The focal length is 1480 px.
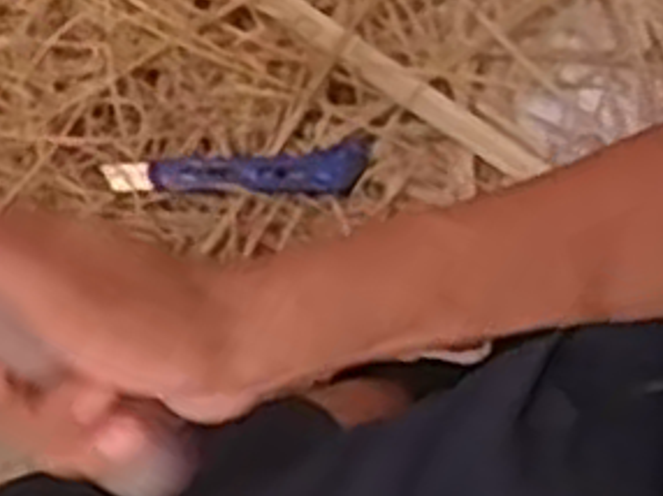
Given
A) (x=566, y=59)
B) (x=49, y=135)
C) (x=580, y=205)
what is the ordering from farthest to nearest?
(x=566, y=59) → (x=49, y=135) → (x=580, y=205)

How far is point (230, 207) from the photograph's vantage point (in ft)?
3.157

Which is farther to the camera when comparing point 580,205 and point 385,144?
point 385,144

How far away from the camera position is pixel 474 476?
60.9 centimetres

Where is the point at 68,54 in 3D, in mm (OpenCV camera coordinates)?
(-169, -125, 940)

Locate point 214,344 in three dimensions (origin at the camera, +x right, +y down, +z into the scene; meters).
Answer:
(-0.037, 0.030, 0.470)

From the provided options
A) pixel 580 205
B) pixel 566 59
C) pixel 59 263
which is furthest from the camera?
pixel 566 59

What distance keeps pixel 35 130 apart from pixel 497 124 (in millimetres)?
304

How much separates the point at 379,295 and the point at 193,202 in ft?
1.606

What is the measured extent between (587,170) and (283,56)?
0.478 metres

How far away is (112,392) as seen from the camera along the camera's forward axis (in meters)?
0.472

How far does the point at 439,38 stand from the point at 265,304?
21.91 inches

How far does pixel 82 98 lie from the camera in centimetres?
93.5

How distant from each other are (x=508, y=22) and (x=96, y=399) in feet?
2.061

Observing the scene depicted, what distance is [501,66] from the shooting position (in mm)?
998

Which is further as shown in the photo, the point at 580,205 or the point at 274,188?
the point at 274,188

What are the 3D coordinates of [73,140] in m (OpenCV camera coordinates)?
(-0.164, -0.068, 0.927)

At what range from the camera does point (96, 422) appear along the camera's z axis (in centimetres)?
47.8

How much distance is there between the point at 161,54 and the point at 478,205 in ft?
1.594

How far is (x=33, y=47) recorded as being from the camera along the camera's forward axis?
91.4cm

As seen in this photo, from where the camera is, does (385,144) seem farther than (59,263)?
Yes

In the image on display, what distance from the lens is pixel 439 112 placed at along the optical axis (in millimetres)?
978

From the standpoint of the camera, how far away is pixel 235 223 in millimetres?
962
